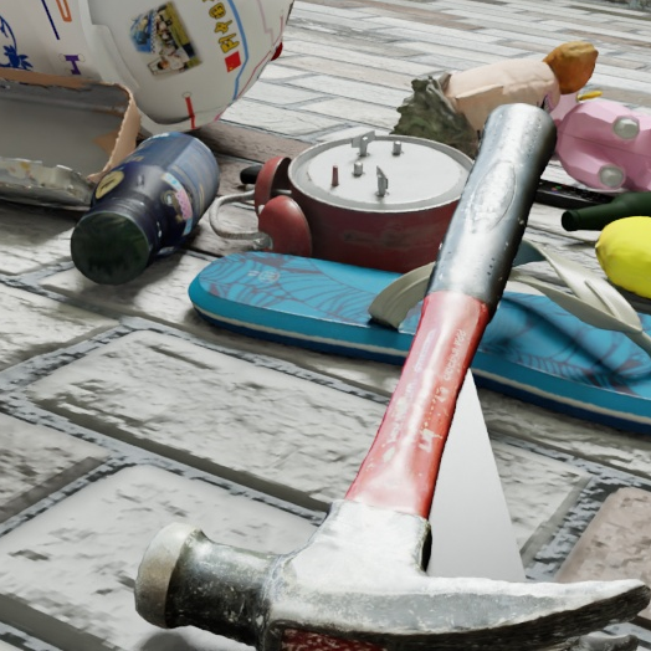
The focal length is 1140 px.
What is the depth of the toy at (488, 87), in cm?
88.0
